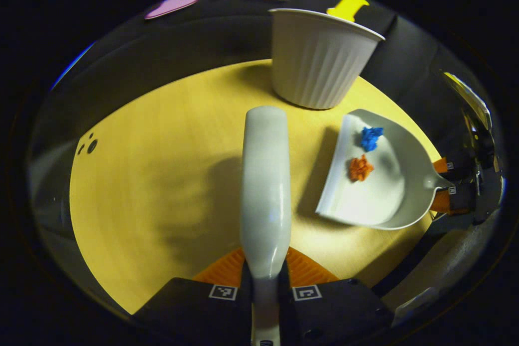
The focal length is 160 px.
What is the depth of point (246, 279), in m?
0.079
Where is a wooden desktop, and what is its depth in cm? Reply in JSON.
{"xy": [159, 191], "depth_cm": 21.3}
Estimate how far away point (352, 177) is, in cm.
21.0
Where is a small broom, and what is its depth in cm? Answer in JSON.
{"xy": [266, 181], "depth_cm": 10.0}
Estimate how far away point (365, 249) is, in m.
0.186
